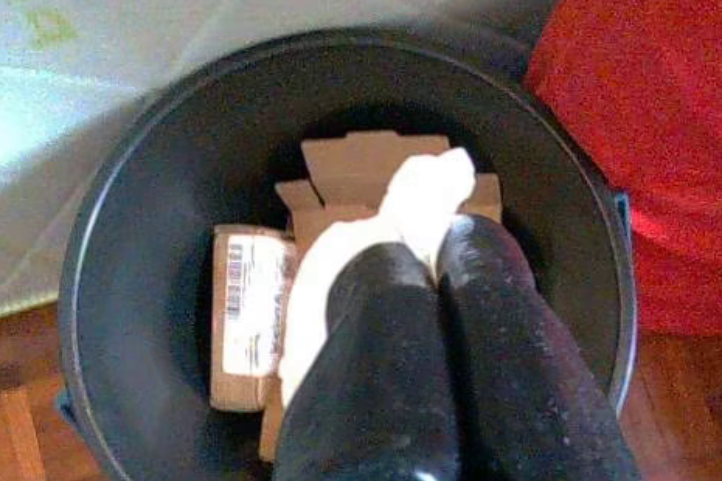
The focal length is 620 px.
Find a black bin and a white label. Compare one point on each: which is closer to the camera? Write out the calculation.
Black bin: pixel (197, 163), depth ≈ 36.4 cm
White label: pixel (260, 259), depth ≈ 42.4 cm
Depths: 36.4 < 42.4
Answer: black bin
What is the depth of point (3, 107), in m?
0.305
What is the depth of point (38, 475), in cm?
57.2
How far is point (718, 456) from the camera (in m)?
0.598
